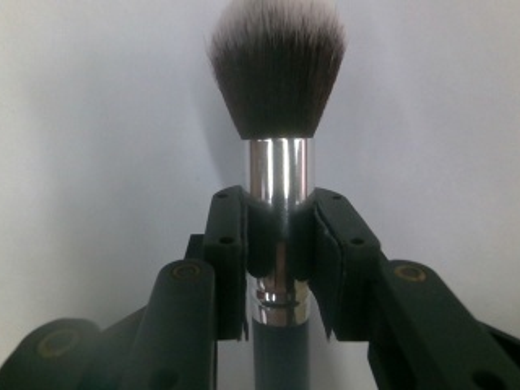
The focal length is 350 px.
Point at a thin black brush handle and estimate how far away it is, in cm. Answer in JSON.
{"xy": [280, 342], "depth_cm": 8.7}
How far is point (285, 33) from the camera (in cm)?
7.7
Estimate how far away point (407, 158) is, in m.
0.131
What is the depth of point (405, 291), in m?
0.062
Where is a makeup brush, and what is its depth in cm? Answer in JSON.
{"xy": [277, 47], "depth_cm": 7.8}
